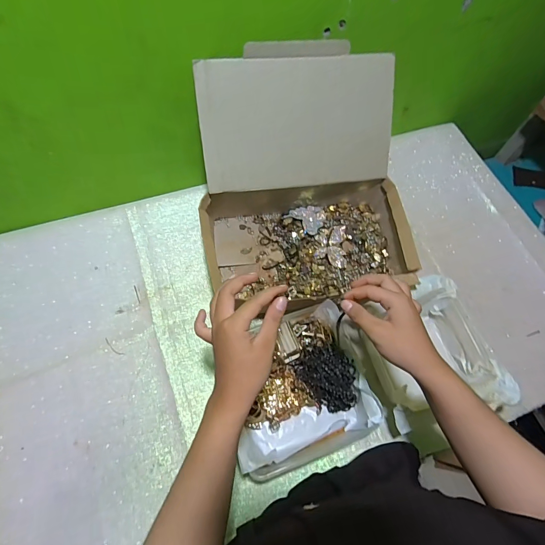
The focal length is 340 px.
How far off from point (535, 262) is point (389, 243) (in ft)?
0.97

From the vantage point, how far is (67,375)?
1.763ft

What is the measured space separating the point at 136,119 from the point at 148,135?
1.39 inches

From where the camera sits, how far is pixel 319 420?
1.711ft

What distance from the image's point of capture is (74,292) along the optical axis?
0.59m

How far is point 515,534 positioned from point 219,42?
0.62m

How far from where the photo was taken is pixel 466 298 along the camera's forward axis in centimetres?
65.6

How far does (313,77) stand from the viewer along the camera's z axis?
530 mm

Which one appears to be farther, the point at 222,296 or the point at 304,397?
the point at 304,397

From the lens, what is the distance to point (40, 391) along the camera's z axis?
0.53 metres

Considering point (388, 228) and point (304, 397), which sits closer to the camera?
point (304, 397)

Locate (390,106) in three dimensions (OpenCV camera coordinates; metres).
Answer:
(0.188, -0.266, 0.543)

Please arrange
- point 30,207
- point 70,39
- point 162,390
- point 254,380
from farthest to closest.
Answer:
1. point 30,207
2. point 162,390
3. point 70,39
4. point 254,380

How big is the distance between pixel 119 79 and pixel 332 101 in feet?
1.05

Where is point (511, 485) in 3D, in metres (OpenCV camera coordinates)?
(0.227, 0.201, 0.322)

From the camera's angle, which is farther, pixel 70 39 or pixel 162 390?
pixel 162 390

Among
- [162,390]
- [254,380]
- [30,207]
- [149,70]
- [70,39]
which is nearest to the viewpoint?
[254,380]

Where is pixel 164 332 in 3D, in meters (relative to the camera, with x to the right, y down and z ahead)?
(-0.182, 0.101, 0.571)

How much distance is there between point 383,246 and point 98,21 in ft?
1.74

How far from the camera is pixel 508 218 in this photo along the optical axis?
2.253ft

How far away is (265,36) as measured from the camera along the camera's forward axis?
0.51 metres

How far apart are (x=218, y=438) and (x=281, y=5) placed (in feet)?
1.86

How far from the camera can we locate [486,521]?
220 mm
